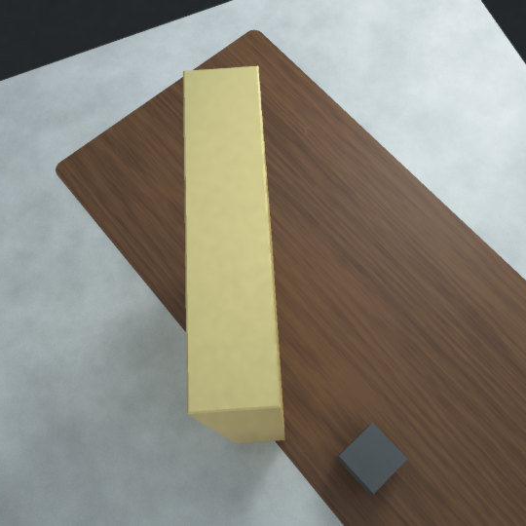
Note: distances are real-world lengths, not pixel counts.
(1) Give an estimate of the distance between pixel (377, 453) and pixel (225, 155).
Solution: approximately 239 mm
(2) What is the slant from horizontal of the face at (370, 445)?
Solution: approximately 0°
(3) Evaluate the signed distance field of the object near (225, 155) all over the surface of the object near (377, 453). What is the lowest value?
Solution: approximately 39 mm
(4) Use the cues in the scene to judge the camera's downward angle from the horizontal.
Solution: approximately 70°
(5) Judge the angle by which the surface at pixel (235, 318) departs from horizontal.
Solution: approximately 0°
